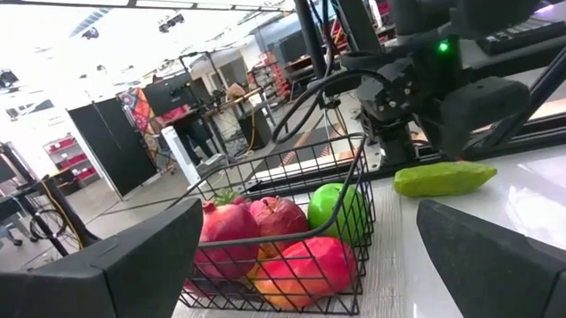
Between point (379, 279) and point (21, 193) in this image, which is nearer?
point (379, 279)

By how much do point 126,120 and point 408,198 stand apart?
5.109m

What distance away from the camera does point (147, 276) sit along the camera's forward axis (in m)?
0.072

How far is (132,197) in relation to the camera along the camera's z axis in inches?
178.11

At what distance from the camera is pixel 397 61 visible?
311mm

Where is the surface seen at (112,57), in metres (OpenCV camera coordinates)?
(-2.667, -1.590, 4.528)

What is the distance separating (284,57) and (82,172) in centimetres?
390.8

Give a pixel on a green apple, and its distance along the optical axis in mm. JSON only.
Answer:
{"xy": [323, 205], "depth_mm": 362}

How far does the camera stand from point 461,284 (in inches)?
3.29

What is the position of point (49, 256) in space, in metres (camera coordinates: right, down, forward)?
(-2.339, 0.979, 2.881)

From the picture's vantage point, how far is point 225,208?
12.75 inches

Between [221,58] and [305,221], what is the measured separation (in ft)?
16.834

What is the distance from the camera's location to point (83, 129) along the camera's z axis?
426.3cm

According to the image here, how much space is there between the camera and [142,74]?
4.765 m

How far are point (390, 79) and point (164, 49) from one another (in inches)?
207.67

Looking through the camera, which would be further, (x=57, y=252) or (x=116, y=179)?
(x=116, y=179)

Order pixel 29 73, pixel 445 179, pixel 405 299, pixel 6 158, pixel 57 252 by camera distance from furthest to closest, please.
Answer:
pixel 29 73 > pixel 57 252 > pixel 6 158 > pixel 445 179 > pixel 405 299

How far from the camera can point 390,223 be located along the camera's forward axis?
0.385m
